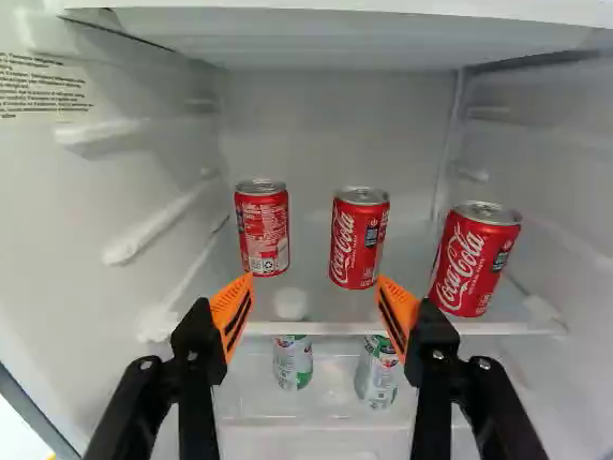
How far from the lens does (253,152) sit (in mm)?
432

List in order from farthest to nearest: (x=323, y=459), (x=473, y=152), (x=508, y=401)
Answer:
(x=473, y=152) → (x=323, y=459) → (x=508, y=401)

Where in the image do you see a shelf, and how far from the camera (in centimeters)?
(508, 328), 23.4 centimeters

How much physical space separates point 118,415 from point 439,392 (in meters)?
0.123

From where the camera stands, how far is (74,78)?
0.166 metres

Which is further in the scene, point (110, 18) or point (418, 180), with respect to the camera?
point (418, 180)

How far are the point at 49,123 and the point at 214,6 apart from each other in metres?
0.116

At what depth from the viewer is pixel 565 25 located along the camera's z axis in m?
0.138

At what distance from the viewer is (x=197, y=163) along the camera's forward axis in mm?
341

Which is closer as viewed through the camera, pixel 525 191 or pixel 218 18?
pixel 218 18

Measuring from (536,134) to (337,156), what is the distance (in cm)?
25.7

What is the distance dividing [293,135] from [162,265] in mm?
276

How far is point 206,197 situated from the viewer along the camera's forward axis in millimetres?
364

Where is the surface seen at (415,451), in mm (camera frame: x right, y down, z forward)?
(36, 73, 80)

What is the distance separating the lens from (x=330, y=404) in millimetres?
340

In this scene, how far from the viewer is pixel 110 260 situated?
197mm

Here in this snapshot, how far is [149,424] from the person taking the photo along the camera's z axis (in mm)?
106

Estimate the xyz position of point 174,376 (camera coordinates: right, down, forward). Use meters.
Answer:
(-0.058, 0.065, 0.113)
